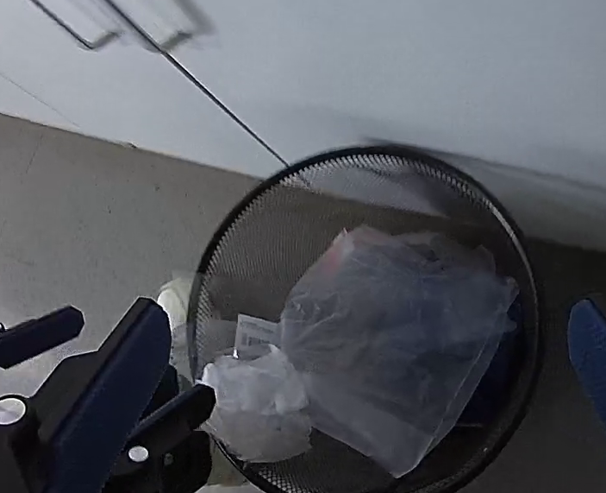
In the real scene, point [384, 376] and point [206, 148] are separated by 34.3 centimetres, point to point.
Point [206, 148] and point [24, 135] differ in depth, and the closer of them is point [206, 148].
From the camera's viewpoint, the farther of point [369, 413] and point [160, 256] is point [160, 256].
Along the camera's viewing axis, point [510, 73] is 23.0 centimetres out.
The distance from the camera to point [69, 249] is 87.0 centimetres.
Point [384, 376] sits 38.7 centimetres from the camera.
